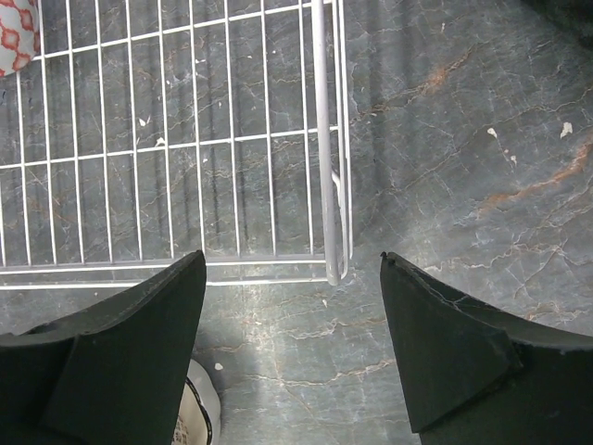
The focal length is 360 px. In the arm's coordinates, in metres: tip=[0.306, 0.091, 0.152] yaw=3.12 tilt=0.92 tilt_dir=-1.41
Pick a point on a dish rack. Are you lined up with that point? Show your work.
Dish rack: pixel (89, 220)
Where the gripper would land if it went straight down: (334, 246)
Gap right in the image ≈ -0.229 m
Gap up in the image ≈ 0.022 m
Image right, in the arm's axes = (cos(yaw), sin(yaw)) = (cos(3.12), sin(3.12)) = (-1.000, 0.022)
Image up, in the arm's axes = (-sin(yaw), cos(yaw)) = (-0.022, -1.000)
Move = gap right × image right + gap up × image up = -0.229 × (-1.000, 0.022) + 0.022 × (-0.022, -1.000) = (0.229, -0.027) m
New position = tip + move = (0.306, 0.091) + (0.229, -0.027) = (0.535, 0.064) m
Distance to move = √(0.229² + (-0.027)²) = 0.231 m
Lined up (within 0.02 m)? 0.231 ≥ 0.02, so no
